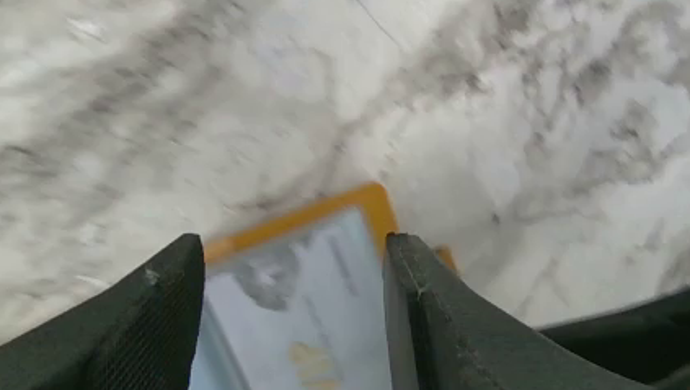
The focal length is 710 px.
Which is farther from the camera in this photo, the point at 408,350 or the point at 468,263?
the point at 468,263

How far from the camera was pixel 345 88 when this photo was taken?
276mm

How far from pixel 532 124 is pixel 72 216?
0.665 feet

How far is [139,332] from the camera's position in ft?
0.31

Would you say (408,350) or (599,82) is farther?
(599,82)

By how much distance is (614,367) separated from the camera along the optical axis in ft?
0.73

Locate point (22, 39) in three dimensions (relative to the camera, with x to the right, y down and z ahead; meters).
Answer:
(-0.103, -0.049, 0.219)

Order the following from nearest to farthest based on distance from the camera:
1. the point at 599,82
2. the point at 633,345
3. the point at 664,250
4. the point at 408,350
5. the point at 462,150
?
the point at 408,350 < the point at 633,345 < the point at 462,150 < the point at 599,82 < the point at 664,250

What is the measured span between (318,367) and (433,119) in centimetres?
11.2

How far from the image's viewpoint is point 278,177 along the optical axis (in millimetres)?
267

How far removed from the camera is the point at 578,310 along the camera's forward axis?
35.2 cm

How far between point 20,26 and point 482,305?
0.18m

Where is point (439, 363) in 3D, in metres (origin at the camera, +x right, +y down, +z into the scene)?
(0.011, 0.020, 0.086)

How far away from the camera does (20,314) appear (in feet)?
0.75

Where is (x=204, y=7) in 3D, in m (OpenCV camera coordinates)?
(-0.050, -0.066, 0.246)

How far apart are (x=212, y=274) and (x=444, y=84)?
12.7cm

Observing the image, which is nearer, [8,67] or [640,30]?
[8,67]

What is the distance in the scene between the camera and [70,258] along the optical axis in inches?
9.23

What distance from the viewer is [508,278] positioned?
1.076 ft

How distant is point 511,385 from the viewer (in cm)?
7.2

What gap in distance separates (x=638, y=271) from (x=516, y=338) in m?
0.31

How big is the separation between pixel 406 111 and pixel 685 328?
134 millimetres

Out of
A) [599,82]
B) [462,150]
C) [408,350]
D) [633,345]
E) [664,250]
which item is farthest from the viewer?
[664,250]
